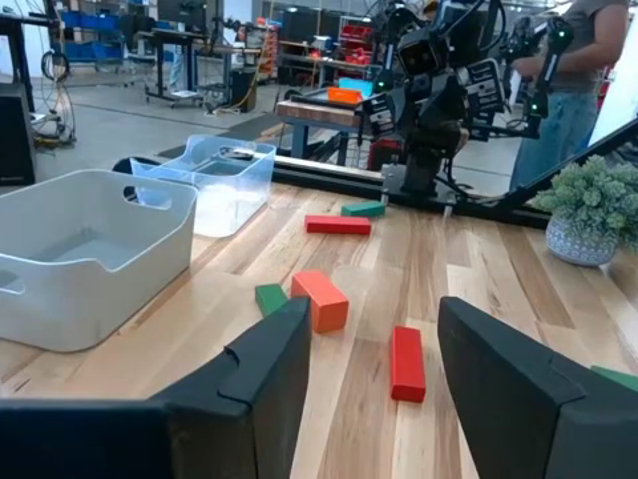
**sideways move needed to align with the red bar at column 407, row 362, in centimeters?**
Right: 4.0 cm.

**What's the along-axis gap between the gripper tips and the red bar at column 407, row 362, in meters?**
Roughly 0.189 m.

